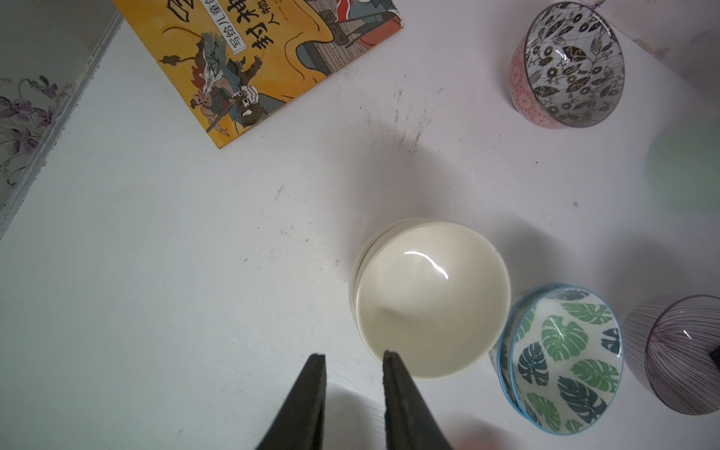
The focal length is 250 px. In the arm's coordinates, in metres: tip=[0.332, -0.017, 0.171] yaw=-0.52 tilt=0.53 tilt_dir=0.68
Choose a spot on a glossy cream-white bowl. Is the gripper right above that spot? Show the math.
Glossy cream-white bowl: pixel (431, 291)
Where the gripper would land: (322, 279)
Error right in the image ≈ 0.099 m
Error up in the image ≈ -0.008 m
Image right, in the arm's axes = (cos(yaw), sin(yaw)) = (cos(-0.52), sin(-0.52)) = (0.868, -0.497)
Image up, in the arm's axes = (-sin(yaw), cos(yaw)) = (0.497, 0.868)
Move = error right * image right + error up * image up = 0.099 * (0.868, -0.497) + (-0.008) * (0.497, 0.868) = (0.082, -0.056) m
Goal = tip + move = (0.332, -0.017) + (0.082, -0.056) = (0.414, -0.073) m
Length of the move = sqrt(0.082^2 + (-0.056)^2) = 0.099 m
Lined up (within 0.02 m)? 0.099 >= 0.02, so no
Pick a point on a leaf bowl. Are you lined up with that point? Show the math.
Leaf bowl: pixel (566, 349)
Where the gripper would land: (322, 279)
Error right in the image ≈ 0.249 m
Error up in the image ≈ -0.071 m
Image right, in the arm's axes = (cos(yaw), sin(yaw)) = (cos(-0.52), sin(-0.52)) = (0.868, -0.497)
Image up, in the arm's axes = (-sin(yaw), cos(yaw)) = (0.497, 0.868)
Move = error right * image right + error up * image up = 0.249 * (0.868, -0.497) + (-0.071) * (0.497, 0.868) = (0.181, -0.185) m
Goal = tip + move = (0.332, -0.017) + (0.181, -0.185) = (0.513, -0.202) m
Length of the move = sqrt(0.181^2 + (-0.185)^2) = 0.259 m
Lined up (within 0.02 m)? 0.259 >= 0.02, so no
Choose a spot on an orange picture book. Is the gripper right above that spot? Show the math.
Orange picture book: pixel (241, 55)
Where the gripper would land: (322, 279)
Error right in the image ≈ -0.075 m
Error up in the image ≈ 0.200 m
Image right, in the arm's axes = (cos(yaw), sin(yaw)) = (cos(-0.52), sin(-0.52)) = (0.868, -0.497)
Image up, in the arm's axes = (-sin(yaw), cos(yaw)) = (0.497, 0.868)
Move = error right * image right + error up * image up = -0.075 * (0.868, -0.497) + 0.200 * (0.497, 0.868) = (0.034, 0.211) m
Goal = tip + move = (0.332, -0.017) + (0.034, 0.211) = (0.366, 0.194) m
Length of the move = sqrt(0.034^2 + 0.211^2) = 0.214 m
Lined up (within 0.02 m)? 0.214 >= 0.02, so no
